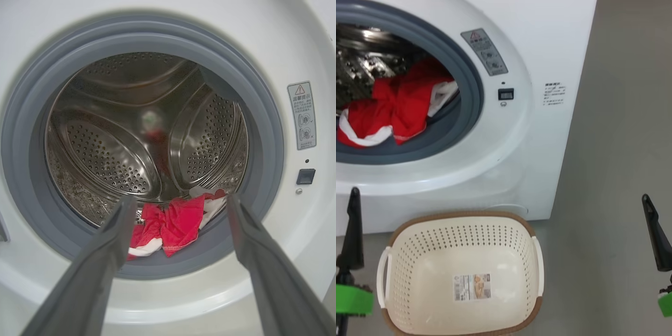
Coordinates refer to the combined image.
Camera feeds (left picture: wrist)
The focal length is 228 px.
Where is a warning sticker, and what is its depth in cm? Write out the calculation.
Pixel: (301, 116)
Edges: (298, 83), (309, 148)
Span in the image = √((309 − 298)² + (148 − 83)²) = 66 px
True span ≈ 8.3 cm
Depth = focal length × true span / span in the image = 228 × 8.3 / 66 = 28.7 cm
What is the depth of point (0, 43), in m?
0.202
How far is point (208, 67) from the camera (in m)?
0.237
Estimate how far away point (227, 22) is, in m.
0.218
